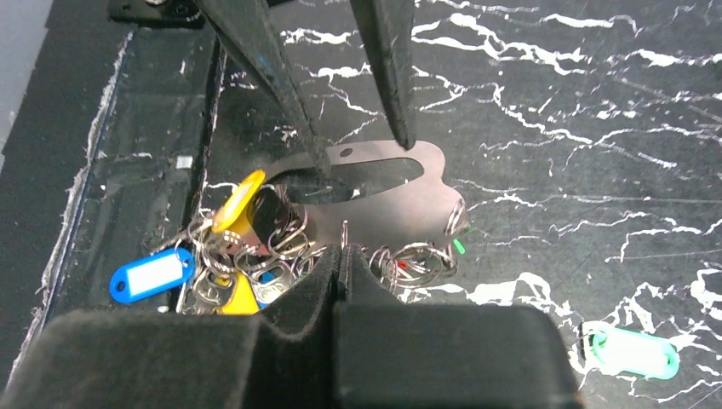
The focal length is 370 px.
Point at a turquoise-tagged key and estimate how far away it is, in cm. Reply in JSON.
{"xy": [627, 351], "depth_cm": 20.8}
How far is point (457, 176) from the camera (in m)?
0.247
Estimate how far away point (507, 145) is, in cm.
25.9
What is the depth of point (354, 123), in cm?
25.7
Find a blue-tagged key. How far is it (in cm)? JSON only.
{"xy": [157, 273], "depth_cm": 20.8}
